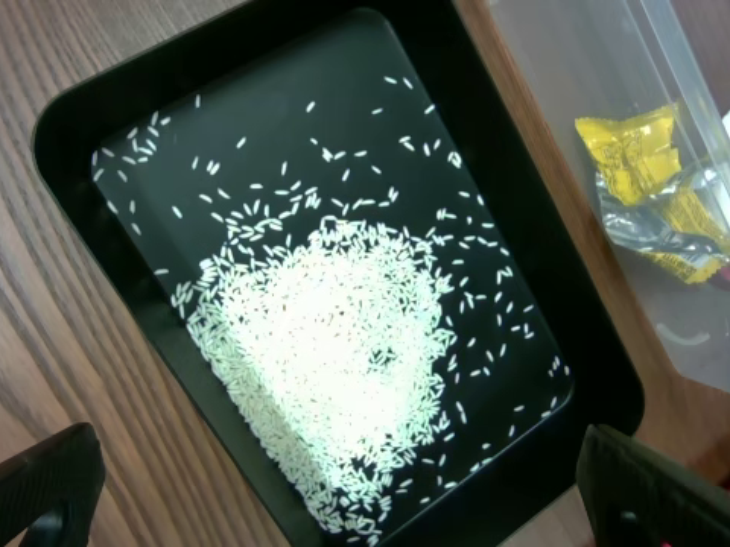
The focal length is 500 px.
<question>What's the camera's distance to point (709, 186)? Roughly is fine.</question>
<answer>21 centimetres</answer>
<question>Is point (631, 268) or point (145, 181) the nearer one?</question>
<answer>point (145, 181)</answer>
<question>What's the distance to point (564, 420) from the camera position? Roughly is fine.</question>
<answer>29 centimetres</answer>
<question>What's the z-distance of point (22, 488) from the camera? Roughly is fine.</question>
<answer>7 centimetres</answer>
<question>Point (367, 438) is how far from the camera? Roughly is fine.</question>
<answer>26 centimetres</answer>
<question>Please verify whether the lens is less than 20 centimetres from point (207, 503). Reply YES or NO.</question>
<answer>NO</answer>
